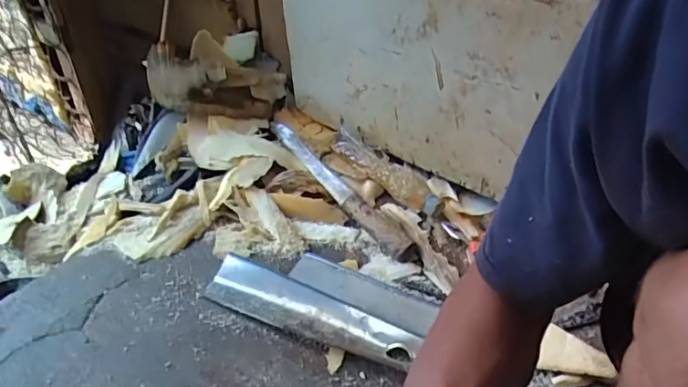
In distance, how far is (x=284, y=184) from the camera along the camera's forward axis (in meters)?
0.851

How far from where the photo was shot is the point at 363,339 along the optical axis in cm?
64.5

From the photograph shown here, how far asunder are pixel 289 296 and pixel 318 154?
1.068ft

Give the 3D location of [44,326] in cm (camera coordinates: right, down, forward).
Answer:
(-38.5, 17.1, 67.5)

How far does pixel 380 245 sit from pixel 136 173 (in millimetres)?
471

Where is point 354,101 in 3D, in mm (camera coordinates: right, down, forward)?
(18, -156, 895)

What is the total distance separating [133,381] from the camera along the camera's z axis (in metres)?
0.616

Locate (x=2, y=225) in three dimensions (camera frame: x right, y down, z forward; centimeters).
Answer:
(-62.7, 5.9, 96.3)

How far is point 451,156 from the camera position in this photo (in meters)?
0.804

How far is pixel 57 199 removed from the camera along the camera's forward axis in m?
0.976

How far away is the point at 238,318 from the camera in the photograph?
26.75 inches

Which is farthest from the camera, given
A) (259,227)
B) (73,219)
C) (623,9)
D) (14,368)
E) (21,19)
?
(21,19)

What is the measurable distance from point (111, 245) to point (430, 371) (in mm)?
582

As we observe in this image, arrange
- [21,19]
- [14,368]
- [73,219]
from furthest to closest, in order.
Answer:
1. [21,19]
2. [73,219]
3. [14,368]

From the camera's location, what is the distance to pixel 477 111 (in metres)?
0.727

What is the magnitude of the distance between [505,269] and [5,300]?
2.188 ft

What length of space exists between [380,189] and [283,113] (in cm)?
27.4

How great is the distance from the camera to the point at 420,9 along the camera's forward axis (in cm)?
72.4

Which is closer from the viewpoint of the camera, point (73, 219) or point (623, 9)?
point (623, 9)

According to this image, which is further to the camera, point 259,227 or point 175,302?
point 259,227

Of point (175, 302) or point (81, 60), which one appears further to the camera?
point (81, 60)

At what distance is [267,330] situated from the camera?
666 millimetres

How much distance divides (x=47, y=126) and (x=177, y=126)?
18.84 inches
